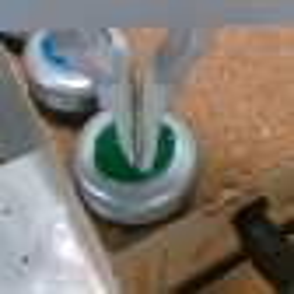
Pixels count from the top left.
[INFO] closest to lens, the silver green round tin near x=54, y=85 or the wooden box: The silver green round tin
